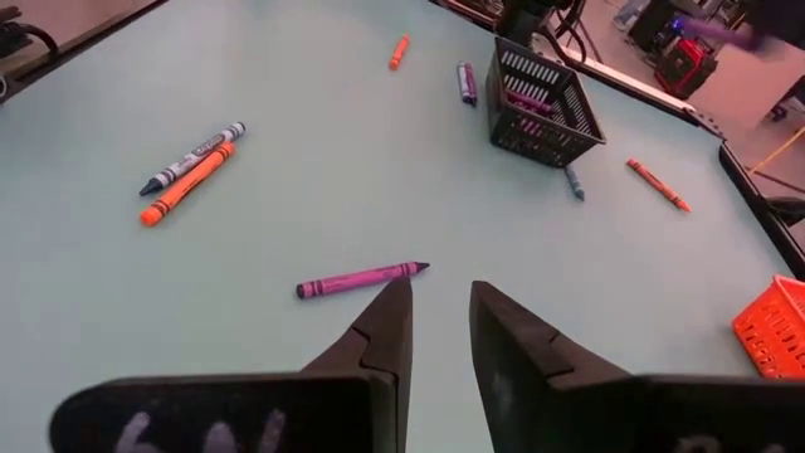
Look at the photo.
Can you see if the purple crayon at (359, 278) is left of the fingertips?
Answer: yes
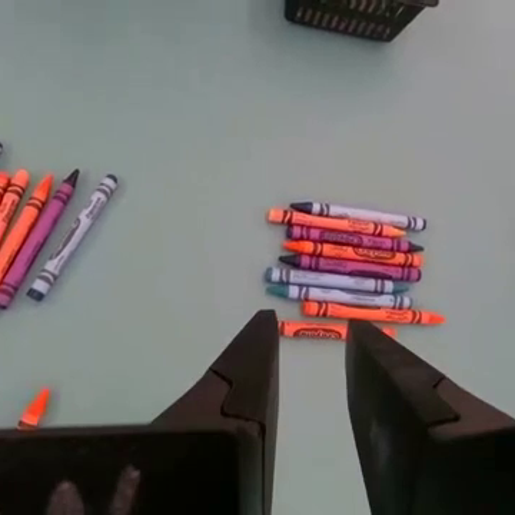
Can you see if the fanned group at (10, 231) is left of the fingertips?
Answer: yes
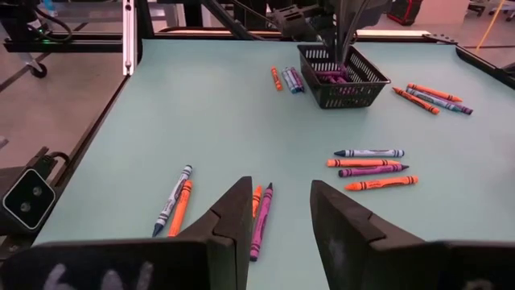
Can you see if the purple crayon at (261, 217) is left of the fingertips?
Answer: yes
